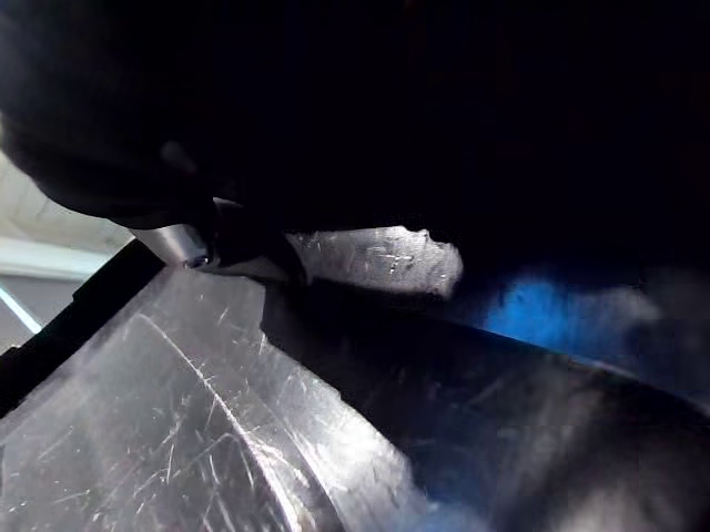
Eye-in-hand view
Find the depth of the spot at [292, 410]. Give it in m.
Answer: Close to 0.091 metres.
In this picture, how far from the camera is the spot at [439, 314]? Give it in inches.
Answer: The depth is 3.1 inches.
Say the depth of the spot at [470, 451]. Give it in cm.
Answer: Roughly 6.5 centimetres.
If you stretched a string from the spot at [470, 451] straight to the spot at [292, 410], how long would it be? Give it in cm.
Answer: ~4.6 centimetres
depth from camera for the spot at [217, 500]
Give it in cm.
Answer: The depth is 9.1 centimetres.
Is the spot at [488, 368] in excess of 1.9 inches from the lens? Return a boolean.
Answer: true
